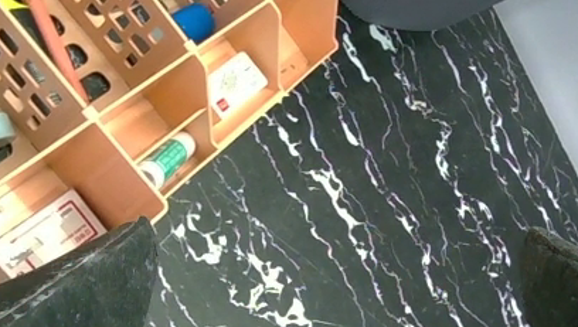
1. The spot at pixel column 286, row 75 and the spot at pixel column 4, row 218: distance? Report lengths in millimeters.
255 mm.
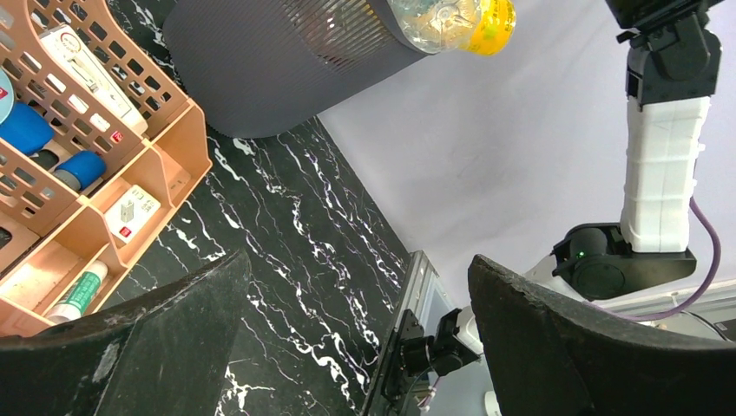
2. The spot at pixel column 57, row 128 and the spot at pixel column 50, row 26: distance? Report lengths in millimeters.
99 mm.
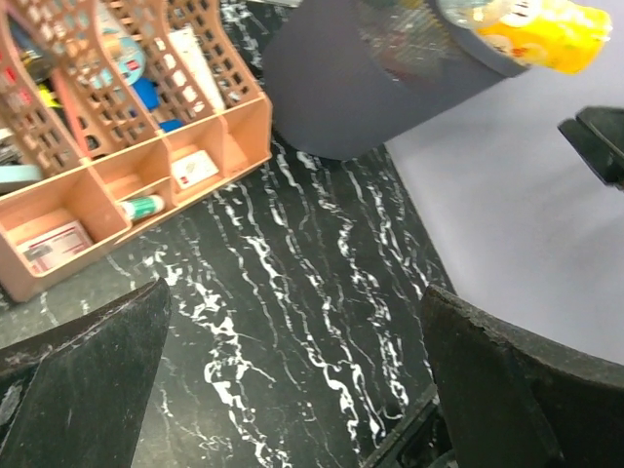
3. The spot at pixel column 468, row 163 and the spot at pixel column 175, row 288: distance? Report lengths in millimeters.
579 mm.
